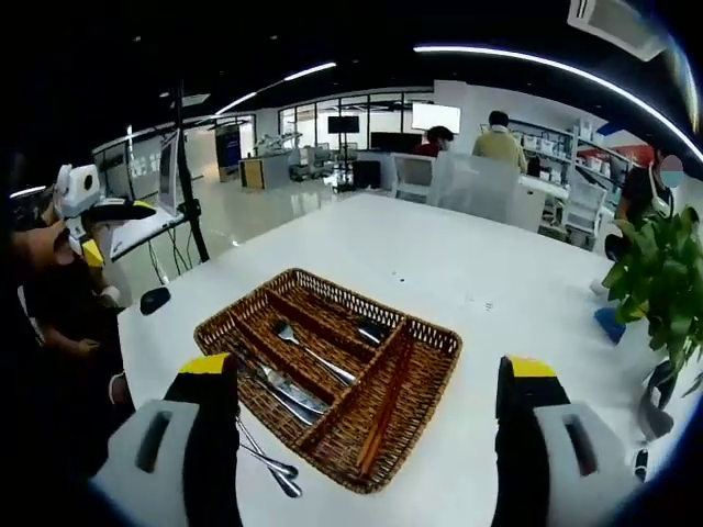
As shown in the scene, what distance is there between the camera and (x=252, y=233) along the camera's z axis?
2.691 meters

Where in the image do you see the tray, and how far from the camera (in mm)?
[434, 335], 332 mm

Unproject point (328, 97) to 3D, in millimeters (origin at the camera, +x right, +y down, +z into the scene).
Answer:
(-945, -4167, 4999)

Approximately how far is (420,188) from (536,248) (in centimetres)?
142.1

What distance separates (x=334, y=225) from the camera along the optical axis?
79.4 cm

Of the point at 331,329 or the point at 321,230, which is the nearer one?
the point at 331,329

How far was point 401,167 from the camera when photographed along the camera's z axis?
6.702ft

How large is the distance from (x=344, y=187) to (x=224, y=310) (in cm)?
450.2

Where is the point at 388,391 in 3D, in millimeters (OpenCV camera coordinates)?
(32, 184, 275)

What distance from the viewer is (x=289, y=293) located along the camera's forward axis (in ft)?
1.493

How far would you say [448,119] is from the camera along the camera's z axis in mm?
2513

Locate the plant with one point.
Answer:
(659, 286)

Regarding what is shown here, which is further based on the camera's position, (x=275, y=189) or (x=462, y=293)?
(x=275, y=189)

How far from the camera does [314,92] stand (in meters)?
4.969

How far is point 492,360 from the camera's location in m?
0.319

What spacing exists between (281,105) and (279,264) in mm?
6766

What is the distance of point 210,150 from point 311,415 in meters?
6.953

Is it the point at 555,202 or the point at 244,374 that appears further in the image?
the point at 555,202

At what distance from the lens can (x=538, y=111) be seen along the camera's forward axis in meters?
3.131
